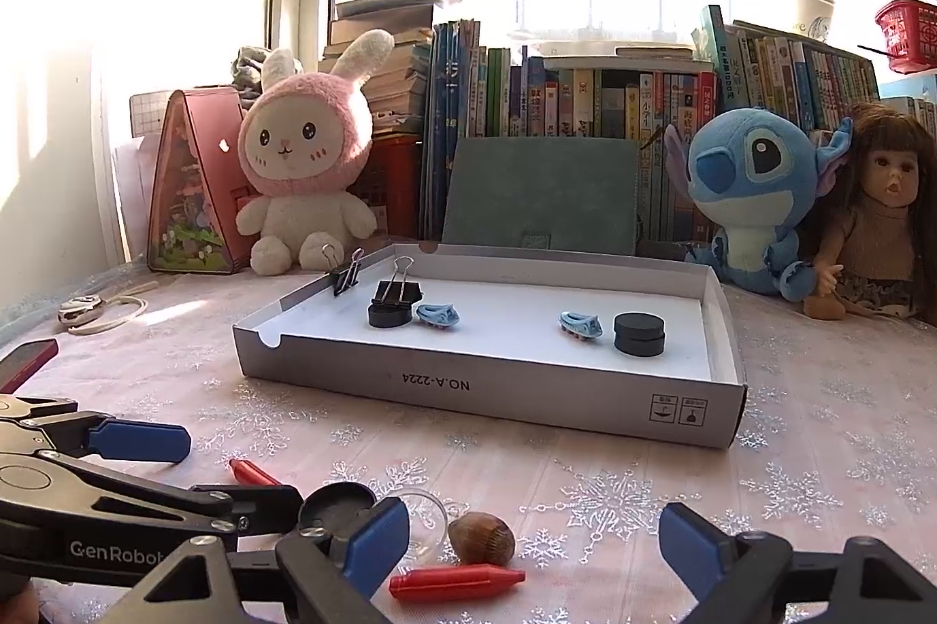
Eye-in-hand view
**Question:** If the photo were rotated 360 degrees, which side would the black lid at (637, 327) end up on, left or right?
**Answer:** right

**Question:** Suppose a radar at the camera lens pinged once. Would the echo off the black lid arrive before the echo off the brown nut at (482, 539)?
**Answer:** no

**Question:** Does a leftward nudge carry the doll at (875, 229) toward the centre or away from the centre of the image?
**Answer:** toward the centre

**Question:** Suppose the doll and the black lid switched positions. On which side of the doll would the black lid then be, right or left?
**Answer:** right

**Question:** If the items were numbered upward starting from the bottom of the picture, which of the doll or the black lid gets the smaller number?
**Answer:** the black lid

